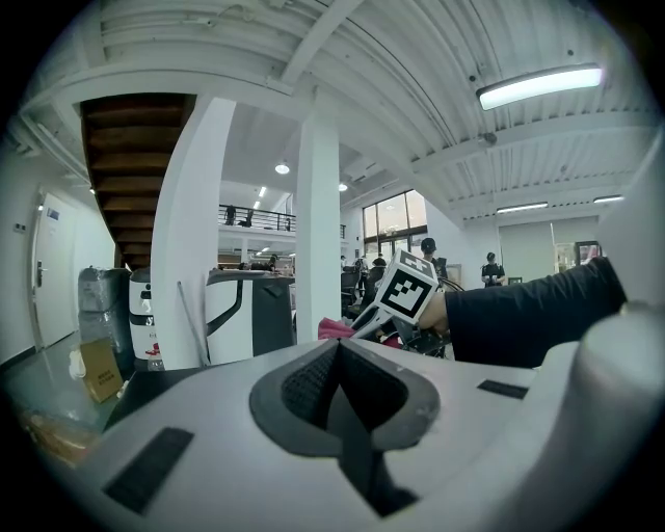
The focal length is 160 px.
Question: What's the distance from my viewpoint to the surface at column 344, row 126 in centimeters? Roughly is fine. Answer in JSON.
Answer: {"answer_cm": 122}

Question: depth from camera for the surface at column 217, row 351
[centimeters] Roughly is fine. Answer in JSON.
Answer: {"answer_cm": 95}

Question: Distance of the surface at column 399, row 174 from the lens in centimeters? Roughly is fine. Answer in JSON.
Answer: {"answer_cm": 200}

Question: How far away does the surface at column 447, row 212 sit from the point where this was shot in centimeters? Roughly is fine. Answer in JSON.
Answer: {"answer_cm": 326}

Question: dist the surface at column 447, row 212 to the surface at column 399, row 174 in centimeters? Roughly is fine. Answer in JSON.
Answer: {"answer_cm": 219}

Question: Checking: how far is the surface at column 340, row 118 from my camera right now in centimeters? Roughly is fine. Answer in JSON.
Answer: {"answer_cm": 118}

